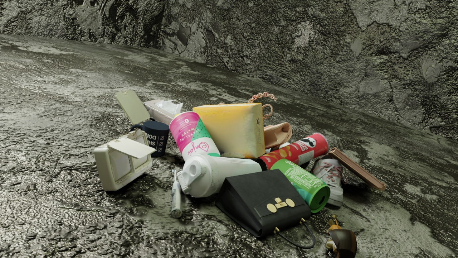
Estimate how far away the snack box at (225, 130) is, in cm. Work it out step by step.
Edge pixels: (192, 110), (262, 110)
Actual span across the line of sight ≈ 19.7 cm
Span in the image = 262 - 192 = 70 px
Focal length ≈ 330 px
Distance from the camera = focal length × actual span / span in the image = 330 × 19.7 / 70 = 92.9 cm
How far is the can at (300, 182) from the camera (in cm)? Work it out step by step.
Edge pixels: (279, 159), (324, 206)
Actual span across the line of sight ≈ 16.2 cm
Span in the image = √((324 - 279)² + (206 - 159)²) = 65 px
Distance from the camera = focal length × actual span / span in the image = 330 × 16.2 / 65 = 82.2 cm
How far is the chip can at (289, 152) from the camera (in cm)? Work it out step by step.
Edge pixels: (261, 169), (327, 141)
Actual span across the line of sight ≈ 20.5 cm
Span in the image = √((327 - 261)² + (169 - 141)²) = 72 px
Distance from the camera = focal length × actual span / span in the image = 330 × 20.5 / 72 = 94.0 cm
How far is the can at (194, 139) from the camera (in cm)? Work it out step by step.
Edge pixels: (189, 111), (212, 156)
Actual span across the line of sight ≈ 13.1 cm
Span in the image = √((212 - 189)² + (156 - 111)²) = 51 px
Distance from the camera = focal length × actual span / span in the image = 330 × 13.1 / 51 = 84.8 cm
